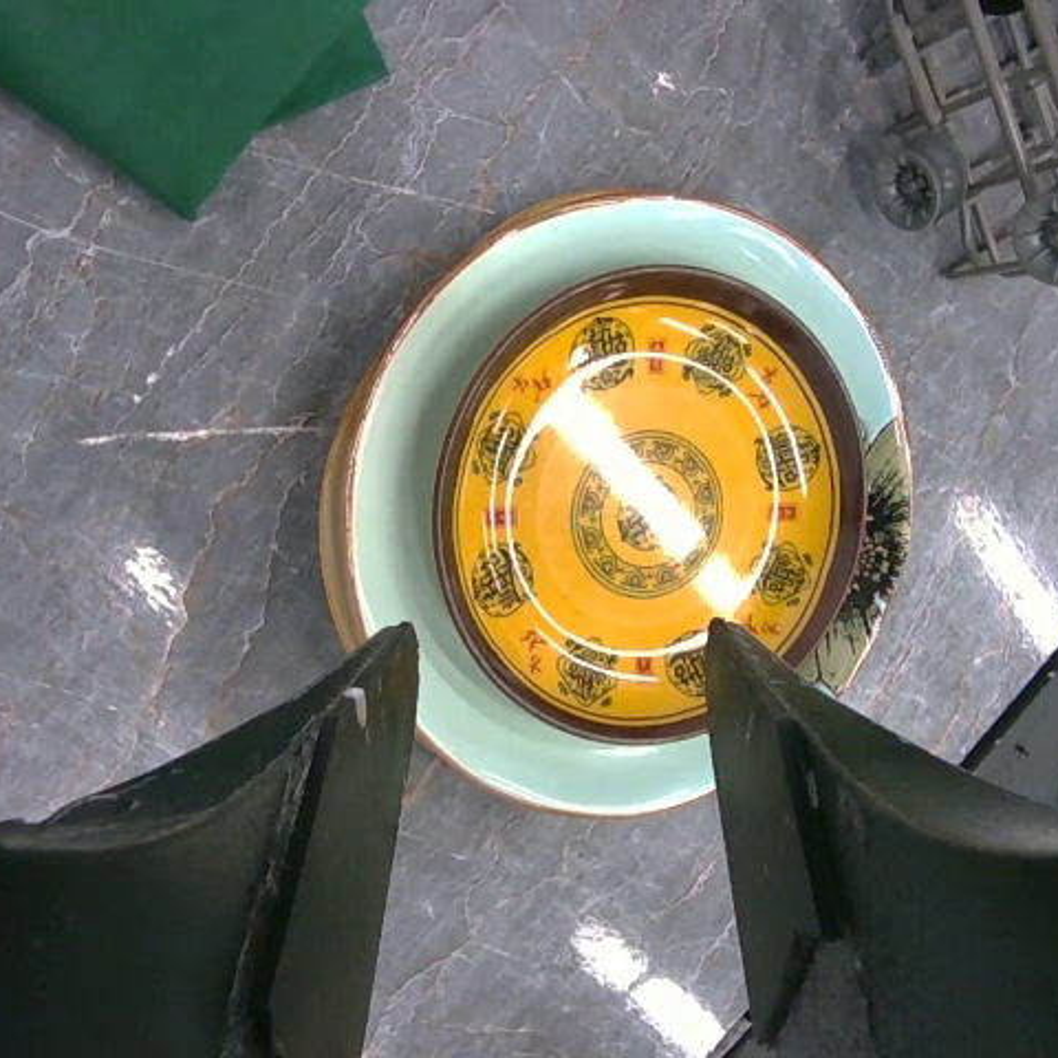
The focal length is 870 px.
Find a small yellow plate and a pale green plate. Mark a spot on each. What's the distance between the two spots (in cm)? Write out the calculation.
Small yellow plate: at (653, 452), depth ≈ 28.2 cm
Pale green plate: at (530, 761), depth ≈ 27.0 cm
Difference in the image plane ≈ 10.5 cm
Depth difference = 28.2 − 27.0 = 1.2 cm
Distance = √(difference in the image plane² + depth difference²) = √(10.5² + 1.2²) = 10.6 cm
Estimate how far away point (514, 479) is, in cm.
26.4
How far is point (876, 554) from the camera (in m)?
0.31
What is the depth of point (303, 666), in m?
0.28
